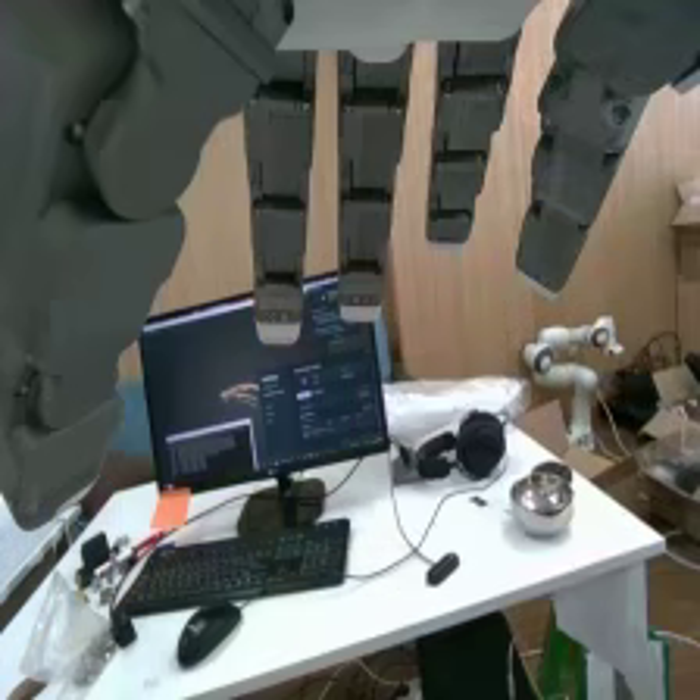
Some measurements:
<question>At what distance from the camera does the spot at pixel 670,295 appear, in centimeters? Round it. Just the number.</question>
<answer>291</answer>
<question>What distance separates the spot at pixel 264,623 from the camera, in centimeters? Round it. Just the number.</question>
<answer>71</answer>
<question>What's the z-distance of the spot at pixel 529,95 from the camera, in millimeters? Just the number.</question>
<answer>2552</answer>
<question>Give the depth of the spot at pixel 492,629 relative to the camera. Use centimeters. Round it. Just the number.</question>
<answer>97</answer>
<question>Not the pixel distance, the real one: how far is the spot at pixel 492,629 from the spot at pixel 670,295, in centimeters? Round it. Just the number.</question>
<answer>278</answer>
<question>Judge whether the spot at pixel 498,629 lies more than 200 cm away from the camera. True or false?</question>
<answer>False</answer>
